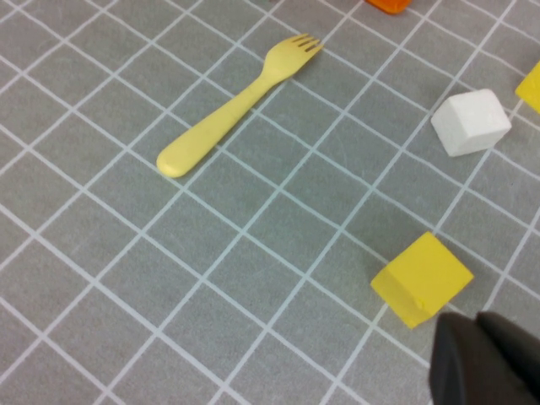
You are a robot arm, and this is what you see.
breadth of the yellow block (m): 0.052
camera depth of the yellow block (m): 0.303
